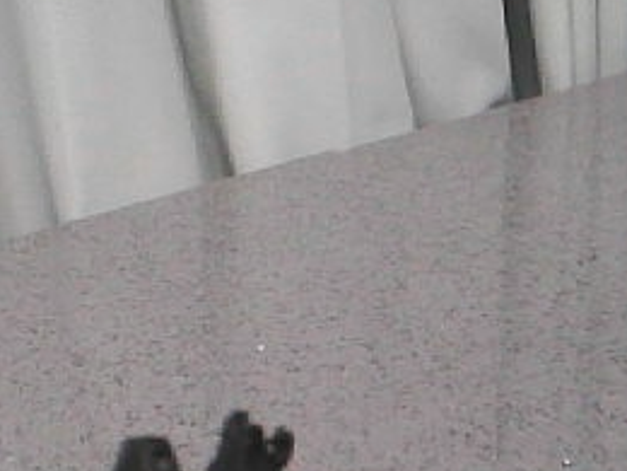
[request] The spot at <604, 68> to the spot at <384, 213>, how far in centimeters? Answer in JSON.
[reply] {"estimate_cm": 27.8}
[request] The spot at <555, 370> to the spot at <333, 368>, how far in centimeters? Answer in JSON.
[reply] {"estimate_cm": 8.9}
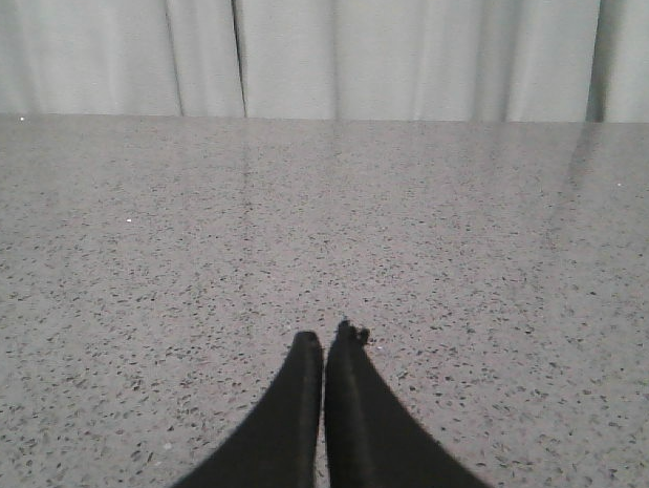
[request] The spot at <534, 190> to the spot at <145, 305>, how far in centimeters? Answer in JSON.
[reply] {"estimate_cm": 30.9}
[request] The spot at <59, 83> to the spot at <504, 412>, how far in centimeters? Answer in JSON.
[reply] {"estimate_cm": 56.6}
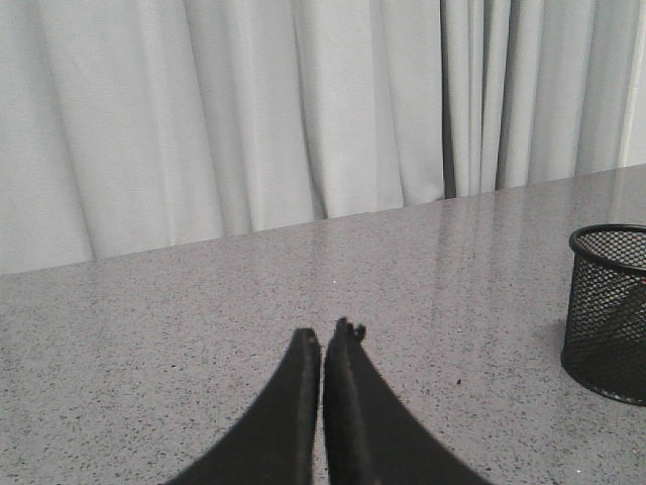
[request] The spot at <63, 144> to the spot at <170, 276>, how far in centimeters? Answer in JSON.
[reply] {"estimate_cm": 19.1}
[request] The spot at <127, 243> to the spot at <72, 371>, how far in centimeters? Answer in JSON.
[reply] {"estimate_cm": 25.6}
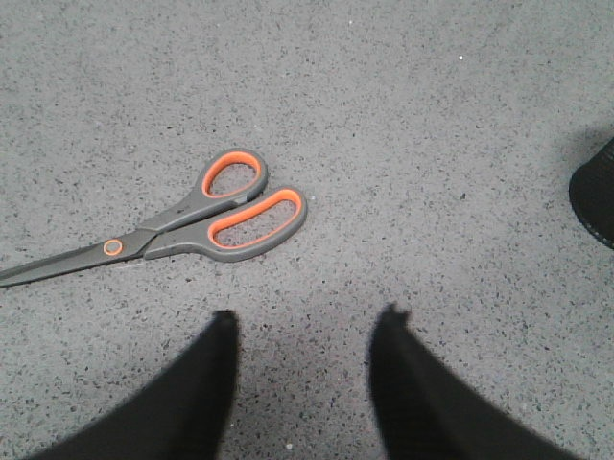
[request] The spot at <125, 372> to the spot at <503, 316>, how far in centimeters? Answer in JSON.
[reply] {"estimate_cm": 22.3}
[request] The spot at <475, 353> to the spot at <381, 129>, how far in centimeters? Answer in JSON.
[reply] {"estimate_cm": 17.1}
